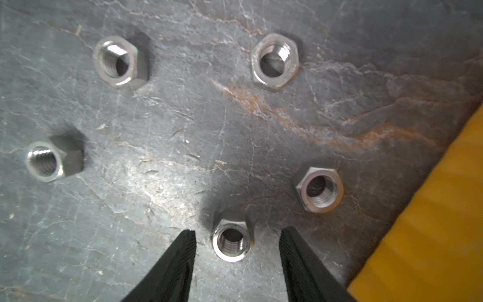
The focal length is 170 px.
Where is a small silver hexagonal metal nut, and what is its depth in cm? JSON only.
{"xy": [54, 159], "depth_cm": 10.4}
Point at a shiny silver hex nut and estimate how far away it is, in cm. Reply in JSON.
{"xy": [121, 63], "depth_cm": 10.0}
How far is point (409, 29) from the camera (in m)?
0.092
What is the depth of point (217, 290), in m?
0.117
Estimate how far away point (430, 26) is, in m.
0.091
